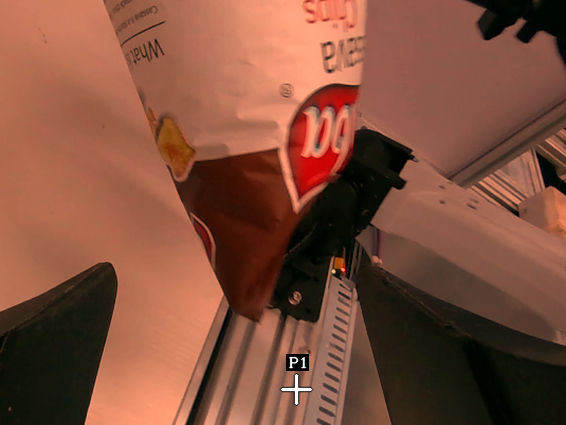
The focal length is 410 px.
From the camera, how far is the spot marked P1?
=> 382 mm
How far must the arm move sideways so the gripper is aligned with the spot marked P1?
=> right: 50 mm
